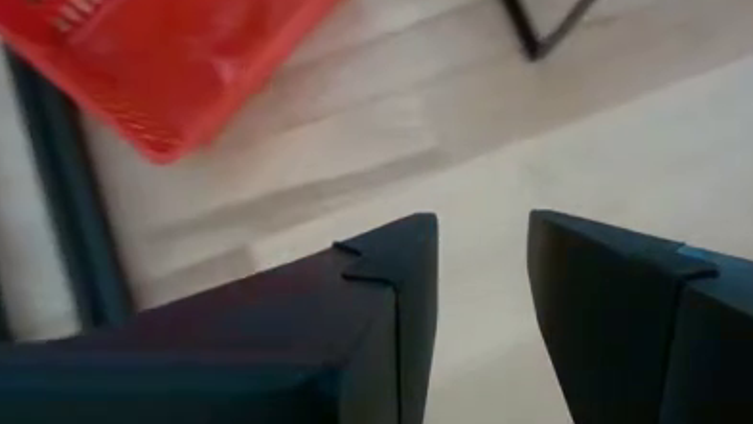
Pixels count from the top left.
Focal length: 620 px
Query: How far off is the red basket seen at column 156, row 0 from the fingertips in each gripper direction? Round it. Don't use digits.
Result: Left fifteen centimetres, then up one centimetre, then forward twenty-three centimetres.
